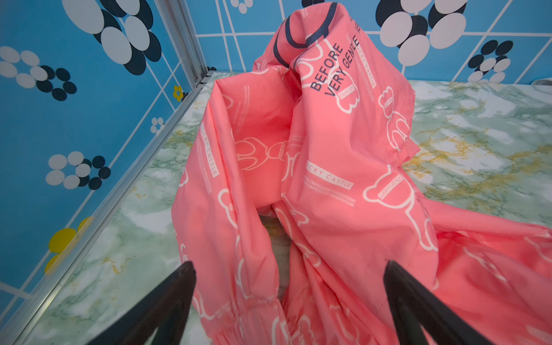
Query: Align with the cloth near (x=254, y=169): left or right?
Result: Looks like left.
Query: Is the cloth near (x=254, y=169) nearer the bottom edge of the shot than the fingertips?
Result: No.
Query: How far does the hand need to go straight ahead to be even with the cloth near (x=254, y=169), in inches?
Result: Looks like 4.2 inches.
